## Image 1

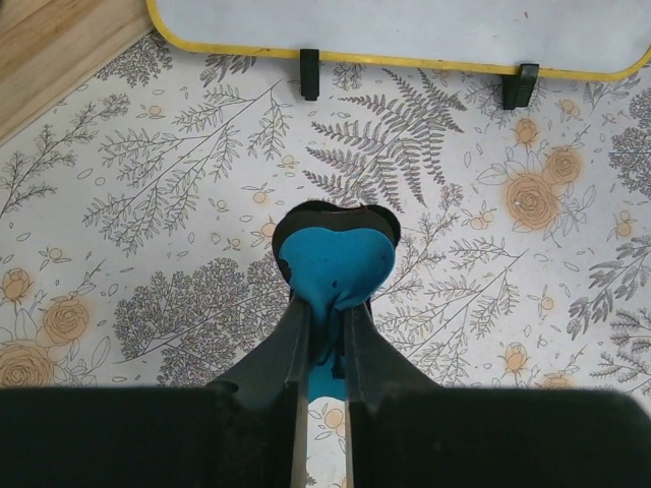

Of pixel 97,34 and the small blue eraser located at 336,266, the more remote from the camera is pixel 97,34.
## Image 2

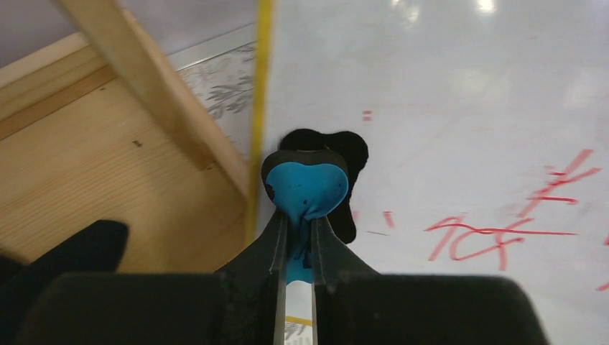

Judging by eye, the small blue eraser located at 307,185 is 0.122 meters from the camera.
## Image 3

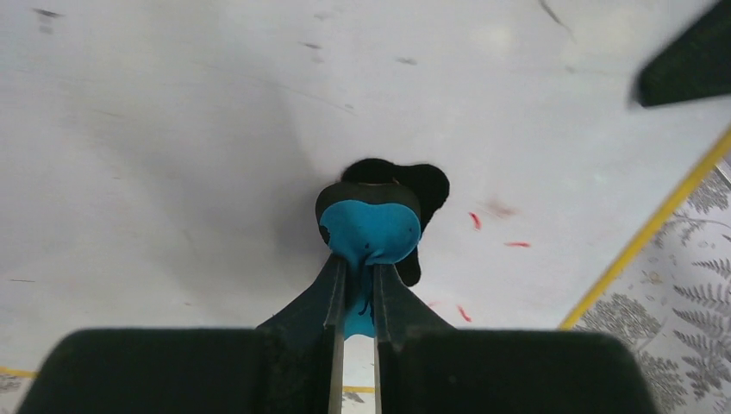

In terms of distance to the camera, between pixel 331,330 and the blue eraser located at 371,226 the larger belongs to the blue eraser located at 371,226.
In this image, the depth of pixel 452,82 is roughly 0.114 meters.
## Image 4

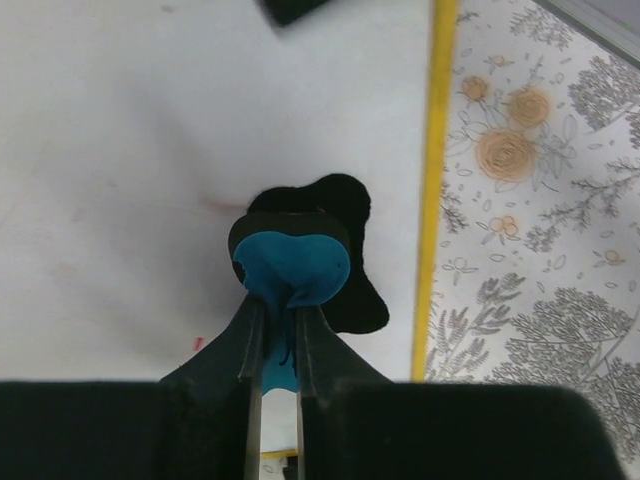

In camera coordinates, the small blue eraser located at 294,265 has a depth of 0.121 meters.
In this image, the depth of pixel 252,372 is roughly 0.081 meters.
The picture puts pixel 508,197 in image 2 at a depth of 0.139 meters.
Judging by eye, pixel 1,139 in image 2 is 0.264 meters from the camera.
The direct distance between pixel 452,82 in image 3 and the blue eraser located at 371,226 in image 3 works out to 0.052 meters.
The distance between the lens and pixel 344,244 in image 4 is 0.120 meters.
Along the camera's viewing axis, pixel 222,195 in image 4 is 0.133 meters out.
